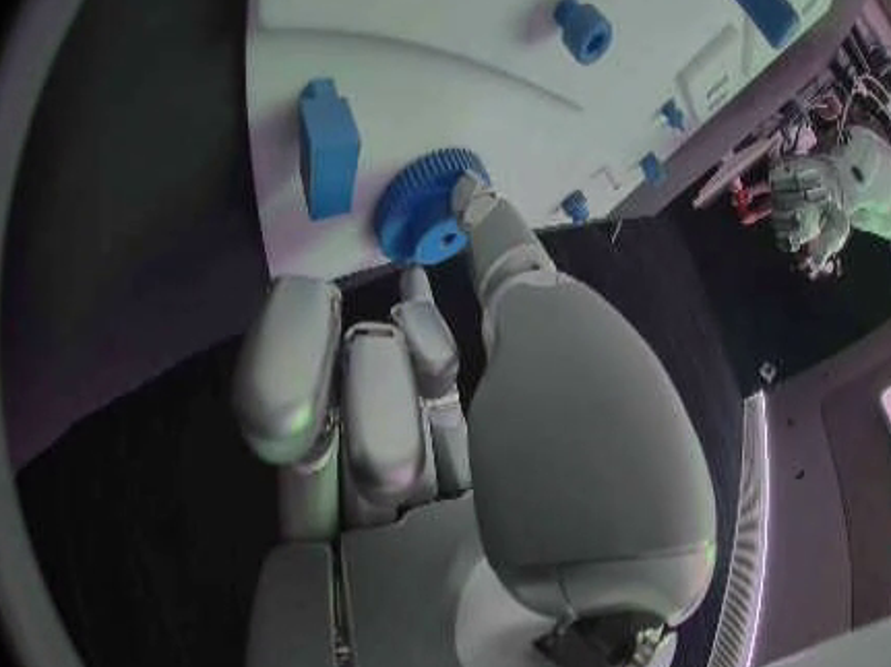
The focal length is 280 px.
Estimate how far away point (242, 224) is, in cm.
8.0
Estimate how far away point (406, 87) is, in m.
0.072
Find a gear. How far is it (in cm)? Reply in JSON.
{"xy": [424, 209], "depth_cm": 11.1}
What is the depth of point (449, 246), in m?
0.137
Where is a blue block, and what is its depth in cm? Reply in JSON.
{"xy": [325, 147], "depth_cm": 4.9}
